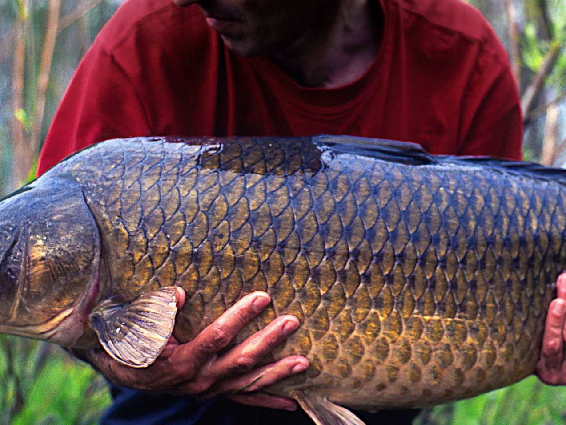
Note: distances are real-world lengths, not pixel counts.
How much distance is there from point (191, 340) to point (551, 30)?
4.77 feet

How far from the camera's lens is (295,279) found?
1449 millimetres

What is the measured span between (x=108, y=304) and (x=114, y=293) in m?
0.02

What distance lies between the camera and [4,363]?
9.14 ft

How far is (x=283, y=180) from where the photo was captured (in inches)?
59.0

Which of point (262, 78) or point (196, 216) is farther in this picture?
point (262, 78)

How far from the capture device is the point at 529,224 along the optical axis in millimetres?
1578

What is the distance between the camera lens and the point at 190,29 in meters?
1.83

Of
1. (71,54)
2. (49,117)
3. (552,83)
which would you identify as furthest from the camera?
(49,117)

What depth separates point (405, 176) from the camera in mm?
1561

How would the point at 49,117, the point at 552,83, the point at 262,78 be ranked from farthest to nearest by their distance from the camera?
the point at 49,117 > the point at 552,83 > the point at 262,78

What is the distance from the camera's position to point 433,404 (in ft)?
5.13

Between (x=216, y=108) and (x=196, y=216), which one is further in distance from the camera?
(x=216, y=108)

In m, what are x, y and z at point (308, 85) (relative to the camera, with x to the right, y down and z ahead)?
(0.06, -0.30, 1.90)

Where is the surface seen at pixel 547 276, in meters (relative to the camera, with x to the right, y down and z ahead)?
(0.54, 0.13, 1.59)

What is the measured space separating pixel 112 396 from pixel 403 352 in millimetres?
832

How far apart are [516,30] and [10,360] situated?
185 centimetres

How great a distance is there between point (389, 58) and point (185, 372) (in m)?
0.88

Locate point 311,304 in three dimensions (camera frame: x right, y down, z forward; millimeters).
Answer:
(54, 169, 1450)

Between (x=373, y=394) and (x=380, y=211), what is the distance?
0.35 meters

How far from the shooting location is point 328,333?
4.76 ft

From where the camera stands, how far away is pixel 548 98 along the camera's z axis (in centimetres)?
345

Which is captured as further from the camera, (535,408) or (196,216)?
(535,408)
